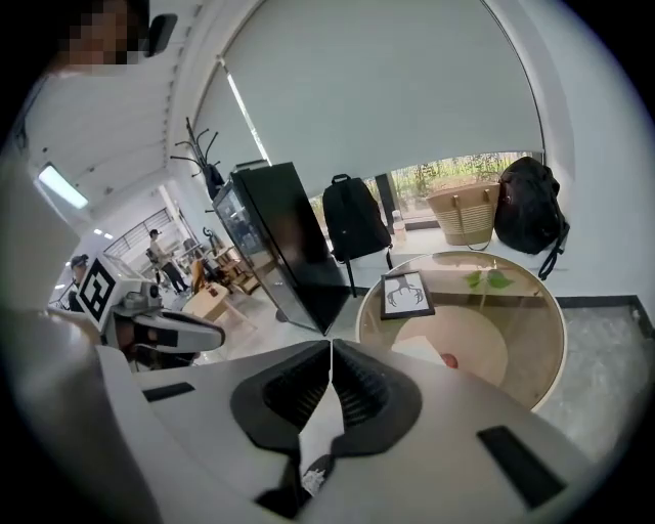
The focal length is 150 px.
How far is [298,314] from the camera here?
1.051 m

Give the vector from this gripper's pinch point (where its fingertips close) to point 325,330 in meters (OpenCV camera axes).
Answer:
(-0.018, 0.441, 0.948)

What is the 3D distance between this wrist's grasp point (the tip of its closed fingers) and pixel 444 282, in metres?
0.533

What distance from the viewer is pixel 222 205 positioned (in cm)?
75.8

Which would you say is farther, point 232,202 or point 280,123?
point 280,123

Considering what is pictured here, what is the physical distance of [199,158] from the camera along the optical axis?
82.0cm

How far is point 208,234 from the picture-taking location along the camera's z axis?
95.99 inches

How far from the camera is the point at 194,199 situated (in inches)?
89.21

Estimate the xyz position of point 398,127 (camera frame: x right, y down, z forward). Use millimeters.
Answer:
(368, -712, 633)

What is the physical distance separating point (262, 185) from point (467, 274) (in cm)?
96.4

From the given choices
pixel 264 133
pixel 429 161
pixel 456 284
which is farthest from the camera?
pixel 264 133

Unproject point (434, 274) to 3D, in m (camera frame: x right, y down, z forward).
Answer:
(0.386, 0.051, 0.507)

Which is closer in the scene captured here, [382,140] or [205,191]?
[382,140]

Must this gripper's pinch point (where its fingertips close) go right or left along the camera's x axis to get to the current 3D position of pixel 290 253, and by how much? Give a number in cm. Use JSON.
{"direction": "left", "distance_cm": 20.9}

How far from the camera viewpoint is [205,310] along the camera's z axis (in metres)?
1.073

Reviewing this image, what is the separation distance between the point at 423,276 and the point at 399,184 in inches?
27.97

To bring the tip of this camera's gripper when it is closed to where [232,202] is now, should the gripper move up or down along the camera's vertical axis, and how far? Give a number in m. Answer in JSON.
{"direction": "up", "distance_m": 0.352}

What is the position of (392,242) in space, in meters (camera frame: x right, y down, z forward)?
(0.385, -0.116, 0.906)

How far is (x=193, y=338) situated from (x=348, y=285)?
1196 millimetres

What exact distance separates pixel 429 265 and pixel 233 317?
83.64 inches

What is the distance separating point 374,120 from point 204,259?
3.083 m

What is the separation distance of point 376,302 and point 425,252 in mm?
448

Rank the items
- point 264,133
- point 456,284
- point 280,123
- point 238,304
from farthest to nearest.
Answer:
point 238,304, point 264,133, point 280,123, point 456,284

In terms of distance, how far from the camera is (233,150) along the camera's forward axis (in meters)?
1.334

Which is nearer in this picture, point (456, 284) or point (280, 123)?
point (456, 284)

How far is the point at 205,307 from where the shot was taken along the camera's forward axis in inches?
44.51

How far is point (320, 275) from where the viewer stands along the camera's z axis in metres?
1.037
